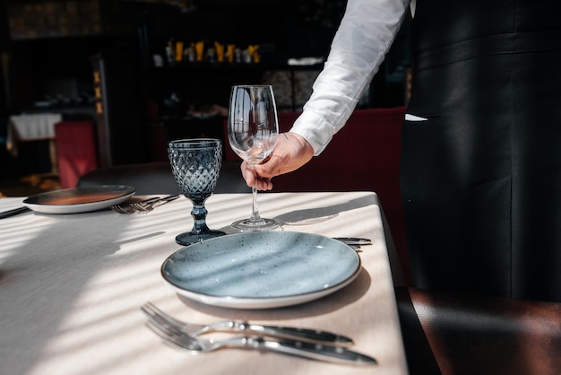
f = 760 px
Prompt: How much jaw opening does the wine glass located at column 253, row 139 require?
(a) 12.4 cm
(b) 7.3 cm
(c) 21.1 cm
Response: b

Prompt: Which has the lower depth value, the wine glass located at column 253, row 139 or the blue speckled dinner plate located at column 262, row 269?
(a) the blue speckled dinner plate
(b) the wine glass
Response: a

Prompt: Give an estimate of the overall length of the wine glass located at column 253, row 139.
(a) 22.5 cm
(b) 92.6 cm
(c) 36.1 cm
(d) 57.8 cm
Response: a

Prompt: how long the brown plate located at column 79, row 199 is?
(a) 31.1 cm
(b) 22.1 cm
(c) 43.9 cm
(d) 15.7 cm
Response: b

